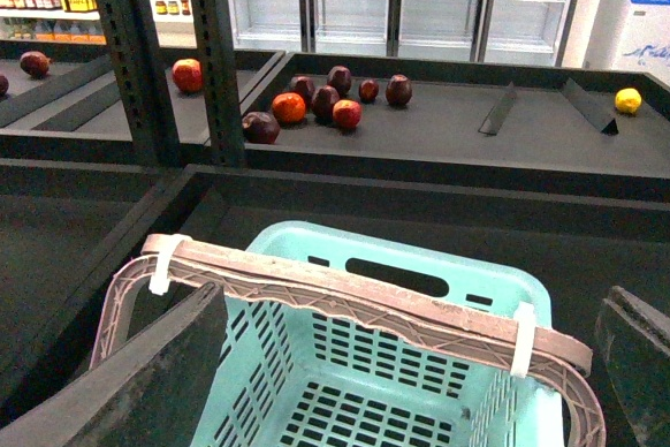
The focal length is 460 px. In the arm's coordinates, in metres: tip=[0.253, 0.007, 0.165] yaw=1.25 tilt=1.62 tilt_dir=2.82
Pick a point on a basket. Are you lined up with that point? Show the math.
Basket: pixel (507, 282)
Where the gripper would land, going straight down: below the picture
Error right in the picture ≈ 0.124 m
Error up in the picture ≈ 0.256 m
Picture right, in the arm's axes = (cos(yaw), sin(yaw)) = (cos(1.25), sin(1.25)) = (0.315, 0.949)
Picture up, in the arm's axes = (-sin(yaw), cos(yaw)) = (-0.949, 0.315)
Move = error right * picture right + error up * picture up = 0.124 * (0.315, 0.949) + 0.256 * (-0.949, 0.315) = (-0.204, 0.198) m
Target = tip + move = (0.253, 0.007) + (-0.204, 0.198) = (0.049, 0.205) m
Length of the move = sqrt((-0.204)^2 + 0.198^2) = 0.284 m
Lined up (within 0.02 m)? 0.284 >= 0.02, so no
